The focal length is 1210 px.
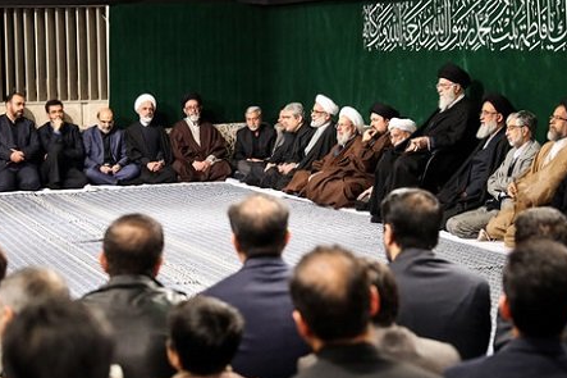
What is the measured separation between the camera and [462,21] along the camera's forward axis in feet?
29.9

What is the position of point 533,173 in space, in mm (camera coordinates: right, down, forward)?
(1579, -97, 7651)

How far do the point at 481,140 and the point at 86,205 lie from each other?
122 inches

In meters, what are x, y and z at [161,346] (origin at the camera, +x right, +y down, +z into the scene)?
(-0.31, 0.40, 3.07)

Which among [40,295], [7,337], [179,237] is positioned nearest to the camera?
[7,337]

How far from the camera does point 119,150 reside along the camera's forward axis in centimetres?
1092

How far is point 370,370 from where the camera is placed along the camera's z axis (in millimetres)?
2242

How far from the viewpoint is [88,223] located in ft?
27.6

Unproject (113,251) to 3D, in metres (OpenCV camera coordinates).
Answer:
(-0.47, 0.17, 3.29)

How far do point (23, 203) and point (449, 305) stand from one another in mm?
6694

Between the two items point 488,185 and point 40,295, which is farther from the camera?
point 488,185

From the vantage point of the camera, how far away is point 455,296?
11.3ft

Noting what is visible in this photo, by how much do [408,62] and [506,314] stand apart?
7.42 meters

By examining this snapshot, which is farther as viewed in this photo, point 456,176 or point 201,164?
point 201,164

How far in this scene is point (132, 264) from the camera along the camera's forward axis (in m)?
3.28

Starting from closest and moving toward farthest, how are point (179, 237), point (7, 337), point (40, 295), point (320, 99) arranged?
point (7, 337), point (40, 295), point (179, 237), point (320, 99)

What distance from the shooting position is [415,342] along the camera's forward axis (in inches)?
112

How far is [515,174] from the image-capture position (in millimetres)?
7853

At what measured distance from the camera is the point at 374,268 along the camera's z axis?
9.35 feet

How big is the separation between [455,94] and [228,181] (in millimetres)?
2832

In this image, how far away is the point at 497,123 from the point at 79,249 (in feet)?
9.93

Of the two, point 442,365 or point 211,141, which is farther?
point 211,141

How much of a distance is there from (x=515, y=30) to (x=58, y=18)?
4.70m
